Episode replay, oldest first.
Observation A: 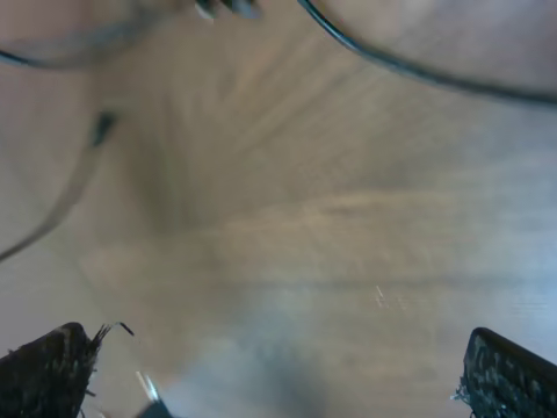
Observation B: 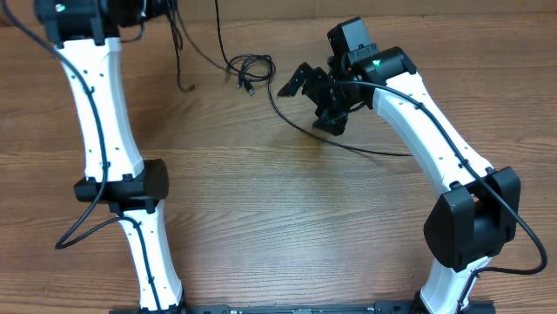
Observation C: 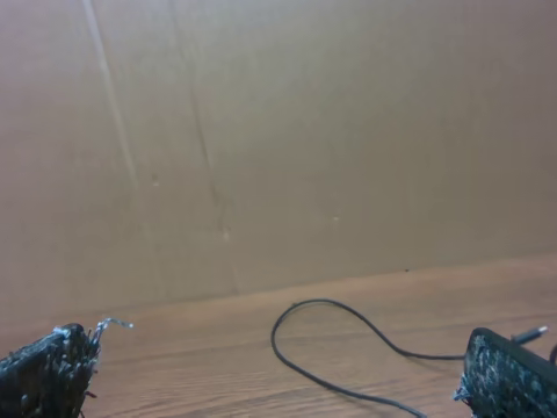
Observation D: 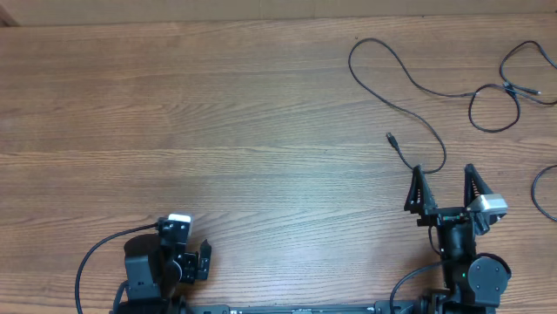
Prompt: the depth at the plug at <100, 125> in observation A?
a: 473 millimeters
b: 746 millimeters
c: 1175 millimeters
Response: a: 473 millimeters

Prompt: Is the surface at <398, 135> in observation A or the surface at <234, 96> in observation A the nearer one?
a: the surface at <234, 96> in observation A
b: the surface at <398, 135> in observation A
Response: b: the surface at <398, 135> in observation A

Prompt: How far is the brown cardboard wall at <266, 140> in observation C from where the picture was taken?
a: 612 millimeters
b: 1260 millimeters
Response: a: 612 millimeters

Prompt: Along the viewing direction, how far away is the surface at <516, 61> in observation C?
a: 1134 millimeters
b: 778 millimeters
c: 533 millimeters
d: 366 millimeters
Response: c: 533 millimeters

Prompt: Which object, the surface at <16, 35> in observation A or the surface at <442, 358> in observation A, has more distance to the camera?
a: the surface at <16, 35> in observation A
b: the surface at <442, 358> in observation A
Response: a: the surface at <16, 35> in observation A

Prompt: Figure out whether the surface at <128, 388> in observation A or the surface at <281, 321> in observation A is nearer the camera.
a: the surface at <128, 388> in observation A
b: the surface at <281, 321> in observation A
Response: b: the surface at <281, 321> in observation A

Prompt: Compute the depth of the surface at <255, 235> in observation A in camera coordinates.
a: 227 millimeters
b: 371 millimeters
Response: b: 371 millimeters

